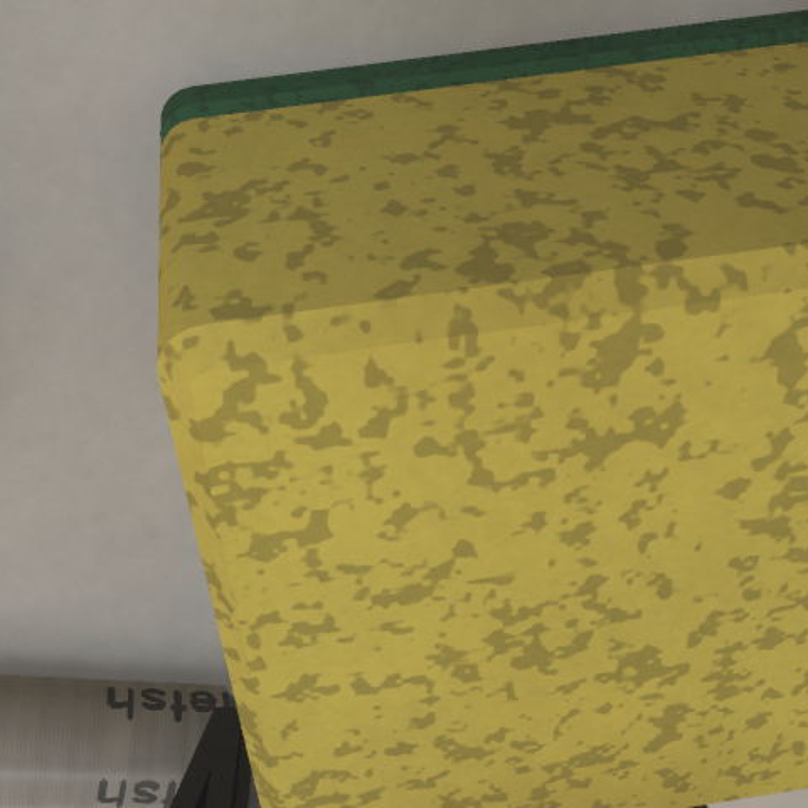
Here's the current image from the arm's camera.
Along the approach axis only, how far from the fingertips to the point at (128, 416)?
0.007 meters
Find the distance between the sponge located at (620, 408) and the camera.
0.068 meters
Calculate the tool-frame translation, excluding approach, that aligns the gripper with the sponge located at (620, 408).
0.008 meters right, 0.070 meters up
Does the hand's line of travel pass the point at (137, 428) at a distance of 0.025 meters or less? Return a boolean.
False
